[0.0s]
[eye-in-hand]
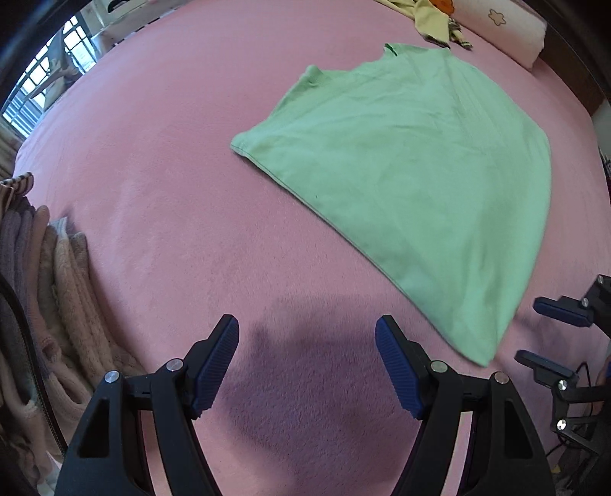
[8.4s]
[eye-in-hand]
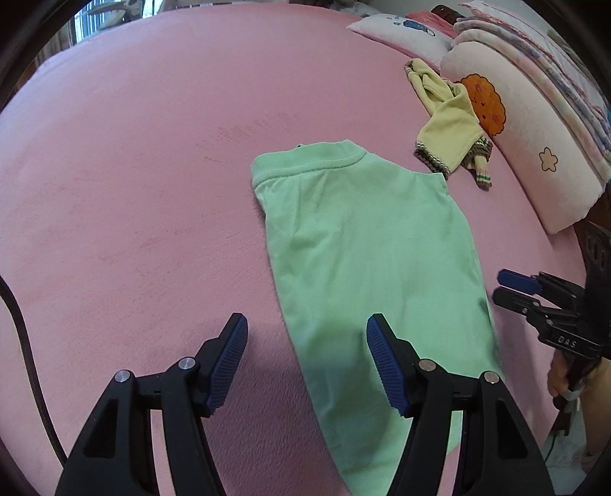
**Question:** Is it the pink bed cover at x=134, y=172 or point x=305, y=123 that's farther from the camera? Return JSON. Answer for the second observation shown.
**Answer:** {"estimate": "point x=305, y=123"}

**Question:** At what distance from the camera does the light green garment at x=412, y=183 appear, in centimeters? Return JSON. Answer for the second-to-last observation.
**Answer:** {"estimate_cm": 15.4}

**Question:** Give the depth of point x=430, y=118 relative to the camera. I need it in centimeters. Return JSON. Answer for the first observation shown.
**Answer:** {"estimate_cm": 17.3}

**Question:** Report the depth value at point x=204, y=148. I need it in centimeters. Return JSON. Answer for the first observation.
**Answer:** {"estimate_cm": 17.5}

